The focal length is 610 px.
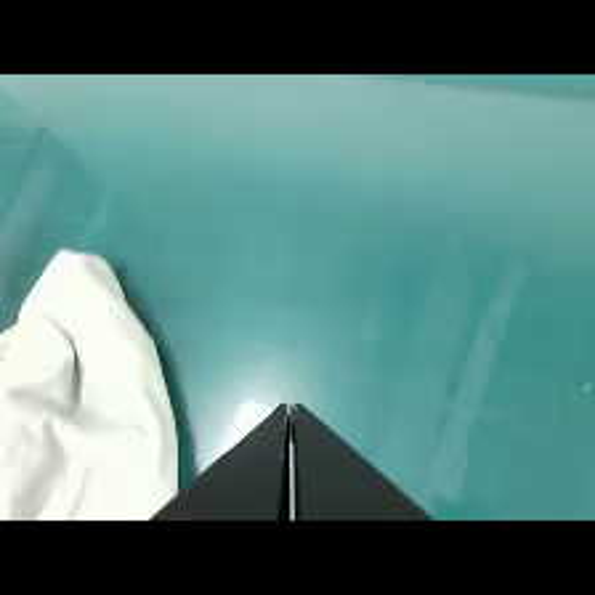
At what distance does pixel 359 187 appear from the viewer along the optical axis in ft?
1.815

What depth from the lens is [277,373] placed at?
52.6cm

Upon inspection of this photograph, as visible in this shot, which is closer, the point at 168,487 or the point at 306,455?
the point at 306,455

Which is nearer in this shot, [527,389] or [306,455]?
[306,455]

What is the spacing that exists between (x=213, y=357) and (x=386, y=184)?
21.9 cm

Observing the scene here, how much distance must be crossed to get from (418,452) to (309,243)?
8.11 inches

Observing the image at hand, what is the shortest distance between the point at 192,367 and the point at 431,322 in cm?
21.2

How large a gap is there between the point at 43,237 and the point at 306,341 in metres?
0.309

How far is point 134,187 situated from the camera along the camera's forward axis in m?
0.625

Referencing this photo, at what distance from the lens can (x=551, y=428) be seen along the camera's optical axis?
0.452 meters

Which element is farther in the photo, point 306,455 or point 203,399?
point 203,399

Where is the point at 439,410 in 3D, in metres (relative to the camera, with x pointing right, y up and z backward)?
(0.143, -0.063, -0.480)

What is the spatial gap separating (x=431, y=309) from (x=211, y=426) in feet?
0.695

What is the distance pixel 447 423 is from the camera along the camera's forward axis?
47.5 cm

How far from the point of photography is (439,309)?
1.642 feet

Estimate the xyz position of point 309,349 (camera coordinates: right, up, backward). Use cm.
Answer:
(4.4, -1.6, -52.4)

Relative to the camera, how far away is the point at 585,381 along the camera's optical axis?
454 mm

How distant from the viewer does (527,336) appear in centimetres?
47.5

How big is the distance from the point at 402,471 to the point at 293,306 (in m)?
0.167

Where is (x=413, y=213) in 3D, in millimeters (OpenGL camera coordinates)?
(135, 102, -532)

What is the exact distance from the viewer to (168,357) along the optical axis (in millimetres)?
560
